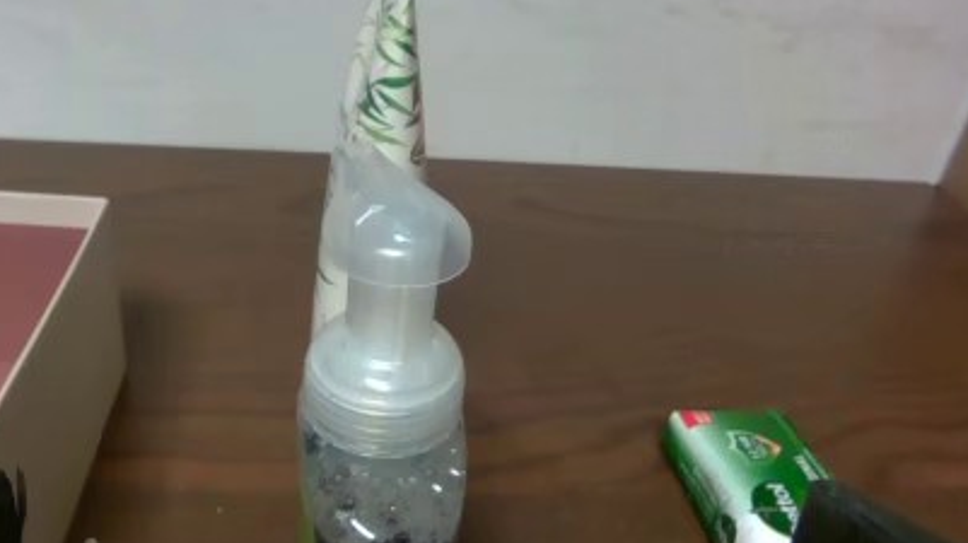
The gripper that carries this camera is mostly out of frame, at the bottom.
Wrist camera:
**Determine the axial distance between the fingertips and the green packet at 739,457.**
19 centimetres

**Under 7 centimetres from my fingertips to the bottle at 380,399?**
No

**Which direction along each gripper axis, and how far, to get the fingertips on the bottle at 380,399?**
1 centimetre to the left / 4 centimetres down / 8 centimetres forward

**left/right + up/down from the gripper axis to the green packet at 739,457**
14 centimetres to the right / 14 centimetres down

